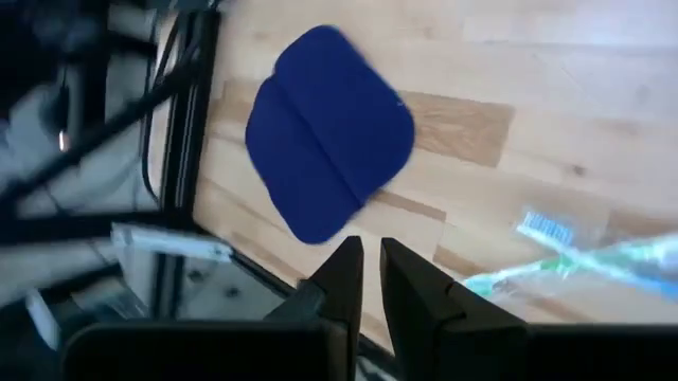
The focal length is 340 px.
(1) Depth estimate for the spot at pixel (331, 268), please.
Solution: Roughly 8 cm.
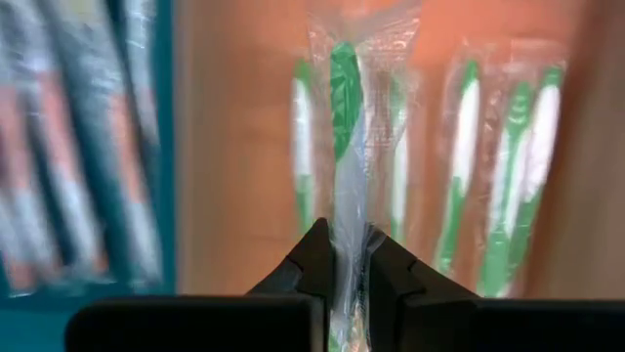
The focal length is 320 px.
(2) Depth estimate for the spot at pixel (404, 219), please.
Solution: Roughly 18 cm.
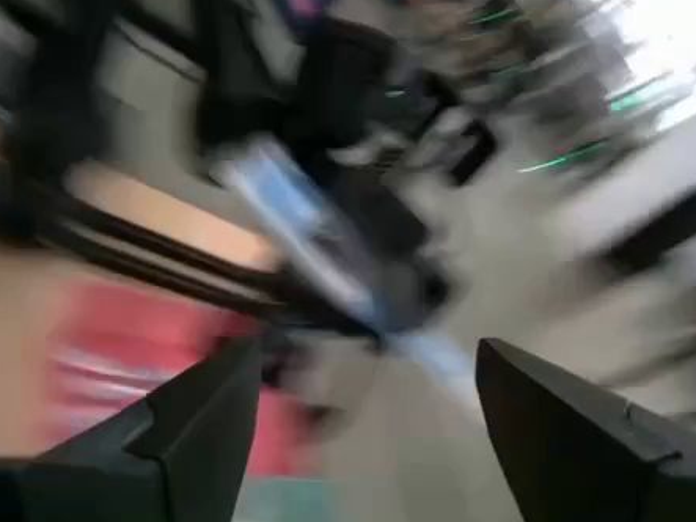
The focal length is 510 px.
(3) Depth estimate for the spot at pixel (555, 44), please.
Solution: Roughly 366 cm.
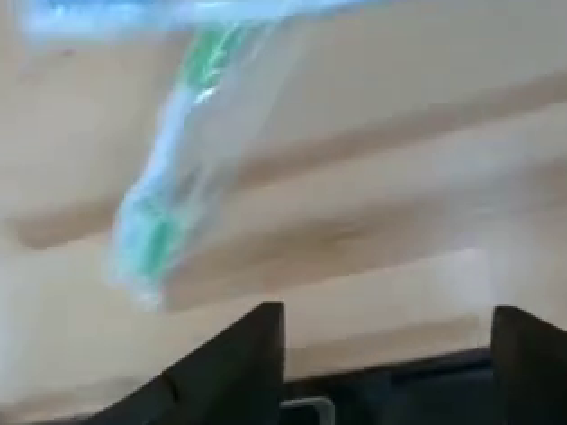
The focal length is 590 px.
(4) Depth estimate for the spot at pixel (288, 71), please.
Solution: Roughly 14 cm.
